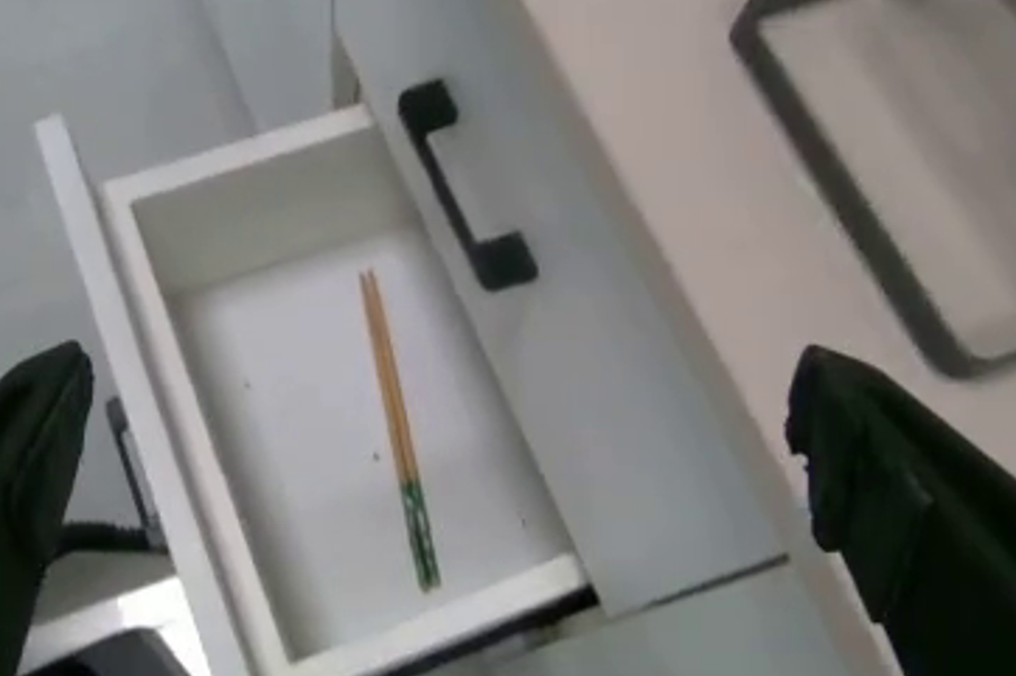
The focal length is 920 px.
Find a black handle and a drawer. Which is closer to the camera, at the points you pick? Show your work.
Black handle: pixel (503, 259), depth ≈ 37.8 cm
Drawer: pixel (228, 239), depth ≈ 63.5 cm
Depths: 37.8 < 63.5
Closer to the camera: black handle
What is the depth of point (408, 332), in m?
0.675
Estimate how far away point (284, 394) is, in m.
0.663
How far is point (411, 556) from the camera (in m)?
0.625
